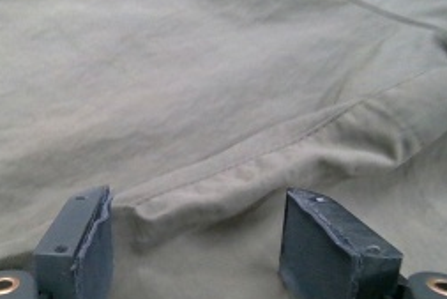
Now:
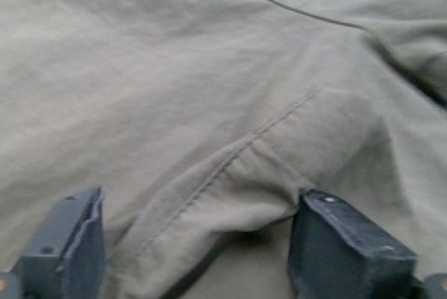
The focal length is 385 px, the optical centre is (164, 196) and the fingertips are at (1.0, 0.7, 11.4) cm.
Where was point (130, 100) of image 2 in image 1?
[226, 73]
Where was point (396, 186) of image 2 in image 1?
out of view
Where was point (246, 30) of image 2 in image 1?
[326, 22]
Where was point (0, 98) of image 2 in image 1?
[112, 62]
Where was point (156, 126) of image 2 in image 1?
[248, 97]
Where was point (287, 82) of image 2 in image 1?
[366, 70]
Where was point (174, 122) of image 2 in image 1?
[263, 95]
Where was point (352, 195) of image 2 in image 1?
[432, 167]
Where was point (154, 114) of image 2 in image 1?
[248, 86]
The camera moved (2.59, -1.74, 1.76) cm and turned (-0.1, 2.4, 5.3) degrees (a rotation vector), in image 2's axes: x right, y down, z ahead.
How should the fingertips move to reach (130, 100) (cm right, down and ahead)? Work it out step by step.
In image 1: (226, 73)
Lens distortion: small
Corrected for the turn = (226, 73) rotated by (0.1, -2.4, -5.3) degrees = (198, 68)
Shift in x = 198 - 130 = 68 px
Pixels from centre = 198 - 164 = 34 px
Depth = (focal length · move right - pixels from centre · move ahead) / shift = (385 · 2.59 - 34 · 1.76) / 68 = (997.15 - 59.84) / 68 = 937.31 / 68 = 13.8 cm
Right of the camera = (x - centre x) · depth / focal length = (130 - 164) · 13.8 / 385 = -1.2 cm
Down from the camera = (y - centre y) · depth / focal length = (100 - 196) · 13.8 / 385 = -3.4 cm
Offset = (right, down, depth) - fingertips = (-1.2, -3.4, 13.8) - (1.0, 0.7, 11.4) = (-2.2, -4.1, 2.4) cm
Is that point where the fingertips would close? no
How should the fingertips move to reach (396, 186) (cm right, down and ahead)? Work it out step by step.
In image 1: out of view, so can't triangulate
Depth by eye ≈ 12.3 cm
Right of the camera = (x - centre x) · depth / focal length = (396 - 164) · 12.3 / 385 = 7.4 cm
Down from the camera = (y - centre y) · depth / focal length = (186 - 196) · 12.3 / 385 = -0.3 cm
Offset = (right, down, depth) - fingertips = (7.4, -0.3, 12.3) - (1.0, 0.7, 11.4) = (6.4, -1.0, 0.9) cm
Is that point where the fingertips would close? no
